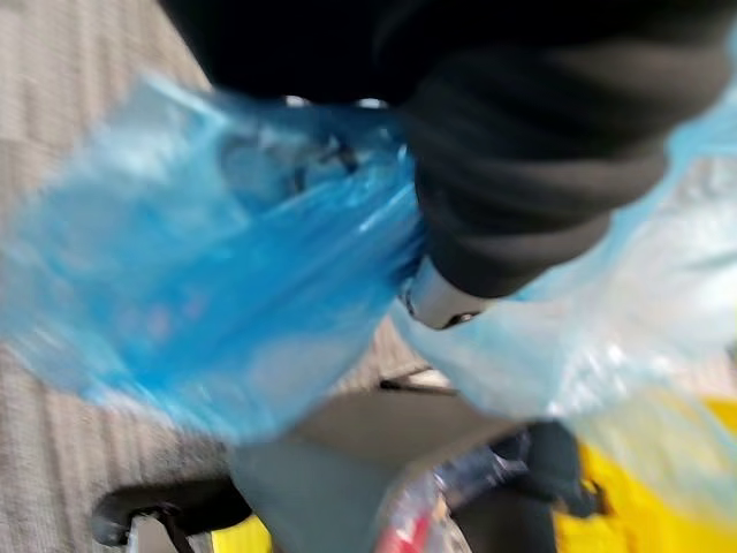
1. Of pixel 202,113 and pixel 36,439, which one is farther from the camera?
It's pixel 36,439.
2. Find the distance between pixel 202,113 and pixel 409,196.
approx 6.9 cm
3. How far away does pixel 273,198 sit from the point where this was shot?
Approximately 9.9 cm.
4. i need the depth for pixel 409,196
Its depth is about 9.3 cm.
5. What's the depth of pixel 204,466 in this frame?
I'd estimate 49.8 cm.
